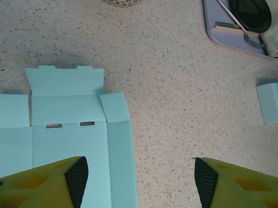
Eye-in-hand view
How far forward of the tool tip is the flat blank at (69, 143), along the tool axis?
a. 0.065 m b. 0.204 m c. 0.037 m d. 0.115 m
d

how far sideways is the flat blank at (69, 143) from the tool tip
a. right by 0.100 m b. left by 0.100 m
b

